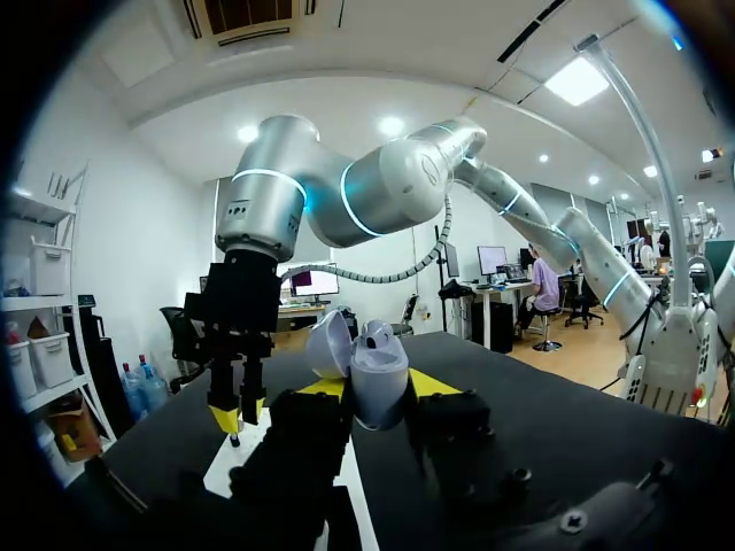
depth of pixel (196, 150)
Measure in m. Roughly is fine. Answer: 1.73 m
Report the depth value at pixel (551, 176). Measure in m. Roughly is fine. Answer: 3.00 m
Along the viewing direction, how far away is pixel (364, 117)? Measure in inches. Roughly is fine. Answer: 74 in
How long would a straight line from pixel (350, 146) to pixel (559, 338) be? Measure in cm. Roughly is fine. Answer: 323 cm
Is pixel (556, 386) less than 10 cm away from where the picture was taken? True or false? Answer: false
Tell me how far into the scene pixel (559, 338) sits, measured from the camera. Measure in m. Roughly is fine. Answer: 2.15 m
